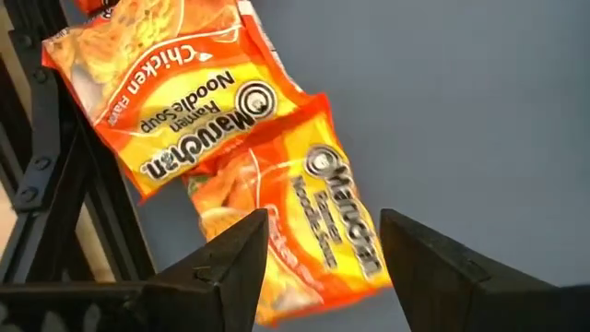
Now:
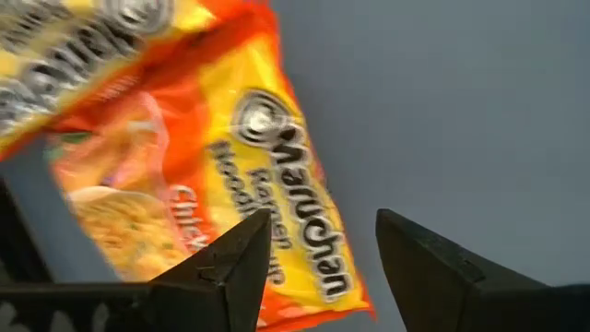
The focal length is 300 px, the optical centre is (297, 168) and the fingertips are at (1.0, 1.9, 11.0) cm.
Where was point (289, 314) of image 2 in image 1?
[340, 291]
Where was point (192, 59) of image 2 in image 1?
[279, 129]
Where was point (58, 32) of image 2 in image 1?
[207, 119]
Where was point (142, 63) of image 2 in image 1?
[250, 132]
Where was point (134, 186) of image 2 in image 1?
[241, 206]
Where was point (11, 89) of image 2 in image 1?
[170, 151]
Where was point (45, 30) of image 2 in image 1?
[200, 119]
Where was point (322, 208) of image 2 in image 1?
[361, 215]
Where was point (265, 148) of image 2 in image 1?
[324, 178]
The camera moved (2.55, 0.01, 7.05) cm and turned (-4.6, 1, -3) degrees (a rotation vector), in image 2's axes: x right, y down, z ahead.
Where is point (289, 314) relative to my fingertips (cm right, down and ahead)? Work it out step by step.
In image 1: (340, 291)
Lens distortion: small
Corrected for the turn = (340, 291) rotated by (4.6, -1, 3) degrees = (328, 265)
Shift in y = 265 − 314 = -49 px
Pixels from centre = 265 − 168 = 97 px
Depth = (focal length × move down − pixels from centre × move ahead) ÷ shift = (300 × 0.01 − 97 × 7.05) ÷ (-49) = (3 − 683.85) ÷ (-49) = -680.85 ÷ (-49) = 13.9 cm
Right of the camera = (x − centre x) × depth ÷ focal length = (289 − 297) × 13.9 ÷ 300 = -0.4 cm
Down from the camera = (y − centre y) × depth ÷ focal length = (314 − 168) × 13.9 ÷ 300 = 6.8 cm
From the fingertips = (right, down, depth) − fingertips = (-0.4, 6.8, 13.9) − (1.0, 1.9, 11.0) = (-1.4, 4.9, 2.9) cm
Between the fingers? no
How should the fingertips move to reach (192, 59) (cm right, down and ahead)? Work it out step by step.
In image 1: (279, 129)
Lens distortion: small
Corrected for the turn = (279, 129) rotated by (4.6, -1, 3) degrees = (276, 103)
Shift in x = 276 − 192 = 84 px
Pixels from centre = 276 − 297 = -21 px
Depth = (focal length × move right − pixels from centre × move ahead) ÷ shift = (300 × 2.55 − (-21) × 7.05) ÷ 84 = (765 − (-148.05)) ÷ 84 = 913.05 ÷ 84 = 10.9 cm
Right of the camera = (x − centre x) × depth ÷ focal length = (192 − 297) × 10.9 ÷ 300 = -3.8 cm
Down from the camera = (y − centre y) × depth ÷ focal length = (59 − 168) × 10.9 ÷ 300 = -4.0 cm
From the fingertips = (right, down, depth) − fingertips = (-3.8, -4.0, 10.9) − (1.0, 1.9, 11.0) = (-4.8, -5.9, -0.1) cm
Between the fingers? no
